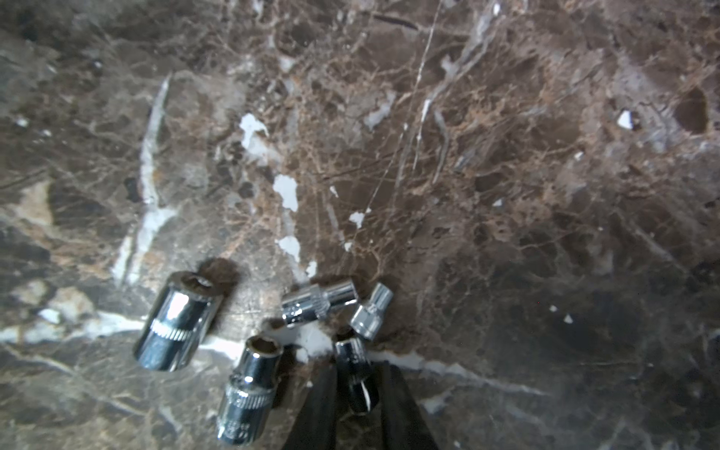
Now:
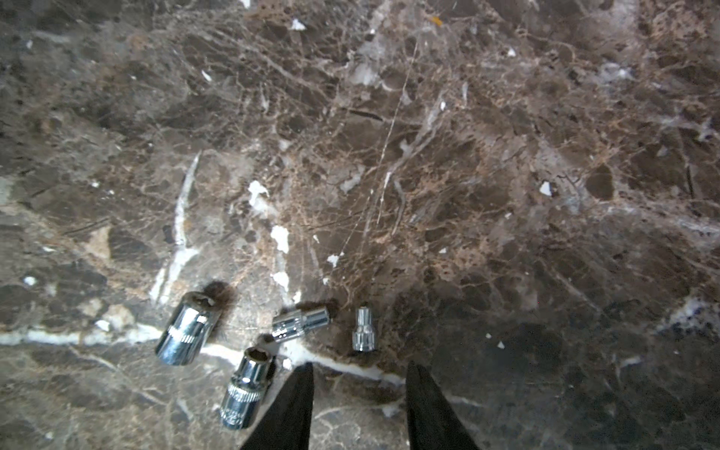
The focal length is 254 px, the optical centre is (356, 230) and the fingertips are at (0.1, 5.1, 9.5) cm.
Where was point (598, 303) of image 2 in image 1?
[685, 263]
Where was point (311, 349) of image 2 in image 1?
[332, 335]
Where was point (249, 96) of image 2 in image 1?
out of view
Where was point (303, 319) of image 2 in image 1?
[323, 297]
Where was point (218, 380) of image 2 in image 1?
[212, 380]
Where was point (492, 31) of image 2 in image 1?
out of view
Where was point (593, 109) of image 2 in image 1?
[686, 14]
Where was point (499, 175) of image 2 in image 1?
[568, 102]
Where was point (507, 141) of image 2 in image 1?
[578, 57]
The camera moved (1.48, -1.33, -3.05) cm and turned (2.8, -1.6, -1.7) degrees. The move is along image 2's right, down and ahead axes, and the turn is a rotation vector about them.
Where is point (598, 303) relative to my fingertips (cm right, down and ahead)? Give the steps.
Same point in image 1: (685, 263)
Lens distortion: small
With the camera's turn undone = (685, 263) rotated by (-2.8, 1.6, 1.7) degrees = (706, 288)
Disparity in x = 706 - 598 = 108 px
Pixels from centre = 706 - 356 = 350 px
Depth = (focal length * move right - pixels from centre * move ahead) / disparity = (254 * 1.48 - 350 * (-3.05)) / 108 = (375.92 - (-1067.5)) / 108 = 1443.42 / 108 = 13.4 cm
Right of the camera ≈ 12.8 cm
Down from the camera ≈ 3.6 cm
Offset = (right, down, depth) - fingertips = (12.8, 3.6, 13.4) - (0.1, 5.1, 9.5) = (12.7, -1.5, 3.9) cm
Between the fingers? no
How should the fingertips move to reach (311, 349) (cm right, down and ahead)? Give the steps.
Same point in image 1: (332, 335)
Lens distortion: small
With the camera's turn undone = (332, 335) rotated by (-2.8, 1.6, 1.7) degrees = (335, 349)
Disparity in x = 335 - 311 = 24 px
Pixels from centre = 335 - 356 = -21 px
Depth = (focal length * move right - pixels from centre * move ahead) / disparity = (254 * 1.48 - (-21) * (-3.05)) / 24 = (375.92 - 64.05) / 24 = 311.87 / 24 = 13.0 cm
Right of the camera ≈ -2.3 cm
Down from the camera ≈ 5.7 cm
Offset = (right, down, depth) - fingertips = (-2.3, 5.7, 13.0) - (0.1, 5.1, 9.5) = (-2.4, 0.6, 3.5) cm
Between the fingers? no
